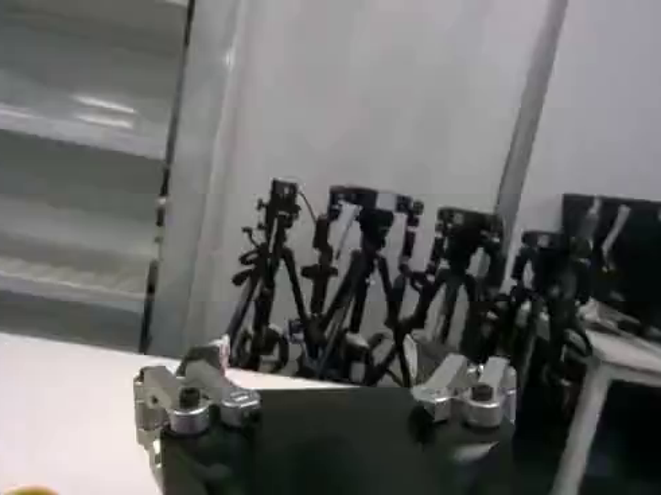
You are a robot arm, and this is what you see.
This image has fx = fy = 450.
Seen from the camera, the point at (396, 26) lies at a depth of 5 ft.
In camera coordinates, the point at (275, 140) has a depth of 5 ft.
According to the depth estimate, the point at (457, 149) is 5 ft from the camera.
